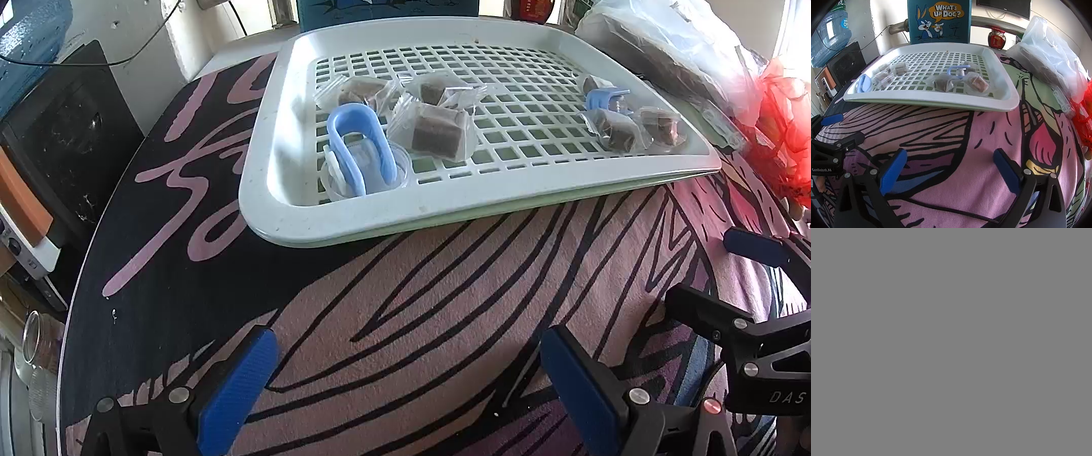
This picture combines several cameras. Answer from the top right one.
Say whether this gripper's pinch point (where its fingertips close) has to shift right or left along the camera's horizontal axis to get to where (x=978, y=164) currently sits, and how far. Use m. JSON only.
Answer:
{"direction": "right", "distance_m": 0.030}

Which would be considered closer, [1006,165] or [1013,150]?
[1006,165]

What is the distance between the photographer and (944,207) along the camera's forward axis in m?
0.078

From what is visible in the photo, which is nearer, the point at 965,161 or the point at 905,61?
the point at 965,161

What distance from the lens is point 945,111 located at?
15.1cm

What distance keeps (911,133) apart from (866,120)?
93mm

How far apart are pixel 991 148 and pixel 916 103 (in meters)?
0.100

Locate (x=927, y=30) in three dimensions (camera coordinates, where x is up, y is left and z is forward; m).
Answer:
(0.368, 0.096, 0.329)

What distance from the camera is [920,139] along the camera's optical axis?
0.411 feet

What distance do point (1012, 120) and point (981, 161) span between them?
0.079m

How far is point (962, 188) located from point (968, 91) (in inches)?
4.90

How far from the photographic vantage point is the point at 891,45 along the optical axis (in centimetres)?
43.4

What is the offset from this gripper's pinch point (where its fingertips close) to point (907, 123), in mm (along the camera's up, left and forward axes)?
(30, 58, 9)

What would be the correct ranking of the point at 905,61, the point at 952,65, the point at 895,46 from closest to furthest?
the point at 952,65 < the point at 905,61 < the point at 895,46

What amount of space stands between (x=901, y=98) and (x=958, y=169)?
0.100m

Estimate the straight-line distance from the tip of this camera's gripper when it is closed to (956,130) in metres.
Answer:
0.023

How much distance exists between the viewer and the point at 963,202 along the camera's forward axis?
0.267 ft

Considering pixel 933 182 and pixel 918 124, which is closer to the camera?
pixel 933 182

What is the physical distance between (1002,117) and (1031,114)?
0.063m

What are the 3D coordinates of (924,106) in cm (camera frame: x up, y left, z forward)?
(1.8, 3.8, 15.6)

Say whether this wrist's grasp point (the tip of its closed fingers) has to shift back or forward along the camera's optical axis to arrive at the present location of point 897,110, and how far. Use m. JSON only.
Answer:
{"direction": "forward", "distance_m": 0.024}

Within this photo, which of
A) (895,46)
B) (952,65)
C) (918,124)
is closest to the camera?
(918,124)

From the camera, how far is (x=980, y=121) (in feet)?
0.461

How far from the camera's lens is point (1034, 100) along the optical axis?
166mm

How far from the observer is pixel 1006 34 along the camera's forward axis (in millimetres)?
334

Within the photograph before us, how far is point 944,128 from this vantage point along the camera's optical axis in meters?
0.134

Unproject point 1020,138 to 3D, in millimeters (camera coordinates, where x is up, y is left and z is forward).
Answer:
(-27, -96, 121)
